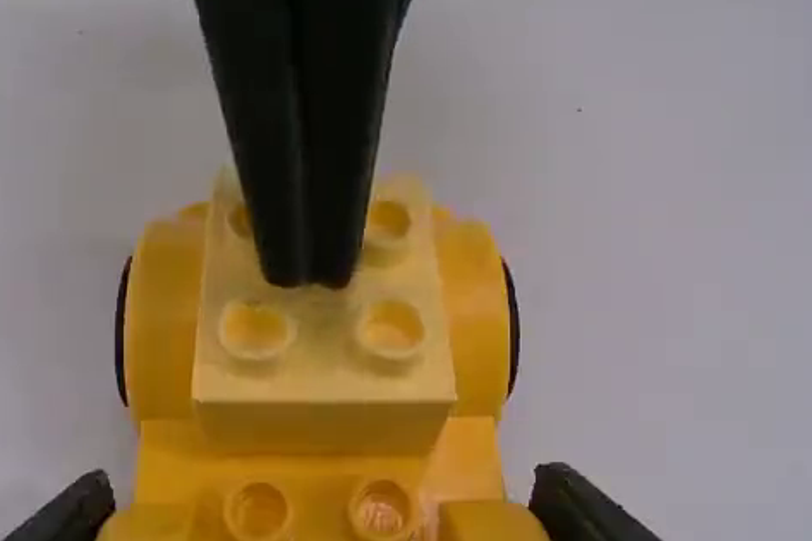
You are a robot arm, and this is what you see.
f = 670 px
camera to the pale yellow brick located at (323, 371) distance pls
Close to 0.079 m.
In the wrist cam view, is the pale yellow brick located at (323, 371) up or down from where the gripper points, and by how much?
Approximately 0.026 m up.
